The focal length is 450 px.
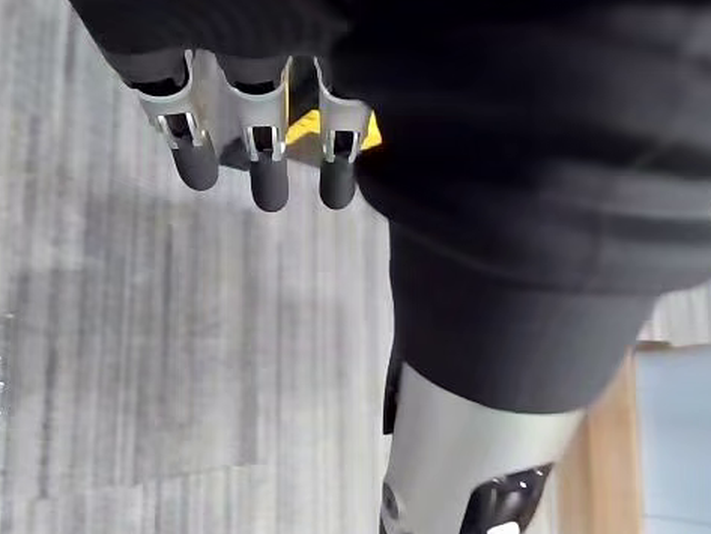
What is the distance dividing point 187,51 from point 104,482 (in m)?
0.615

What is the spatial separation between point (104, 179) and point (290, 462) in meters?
0.497

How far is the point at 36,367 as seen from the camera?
0.532m

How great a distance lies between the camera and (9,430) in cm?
51.3

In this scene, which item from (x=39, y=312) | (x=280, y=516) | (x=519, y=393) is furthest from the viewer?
(x=280, y=516)

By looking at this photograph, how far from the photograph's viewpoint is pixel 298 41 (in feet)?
0.241

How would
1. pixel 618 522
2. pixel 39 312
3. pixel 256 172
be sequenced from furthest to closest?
1. pixel 618 522
2. pixel 39 312
3. pixel 256 172

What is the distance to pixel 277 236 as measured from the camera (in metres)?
0.743

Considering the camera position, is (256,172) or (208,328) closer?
(256,172)

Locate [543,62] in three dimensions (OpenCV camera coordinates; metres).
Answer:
(0.020, -0.021, 0.047)

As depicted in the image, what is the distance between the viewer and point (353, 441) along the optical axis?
0.817m

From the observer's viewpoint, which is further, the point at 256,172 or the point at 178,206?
the point at 178,206

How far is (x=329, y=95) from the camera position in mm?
133

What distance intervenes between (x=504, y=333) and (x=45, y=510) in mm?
652

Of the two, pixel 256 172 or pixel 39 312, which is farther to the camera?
pixel 39 312

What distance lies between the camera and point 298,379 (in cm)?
74.6

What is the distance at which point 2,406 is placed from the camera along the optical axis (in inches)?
20.10

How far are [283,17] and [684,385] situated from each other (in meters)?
1.282

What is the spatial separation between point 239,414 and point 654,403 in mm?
994

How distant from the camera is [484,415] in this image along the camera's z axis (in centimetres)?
7.6

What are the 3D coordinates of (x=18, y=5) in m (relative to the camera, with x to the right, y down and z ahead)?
(-0.412, -0.319, 0.551)

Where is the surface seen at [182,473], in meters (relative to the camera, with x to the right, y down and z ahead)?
(-0.234, 0.278, 0.613)

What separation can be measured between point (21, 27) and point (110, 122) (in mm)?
139
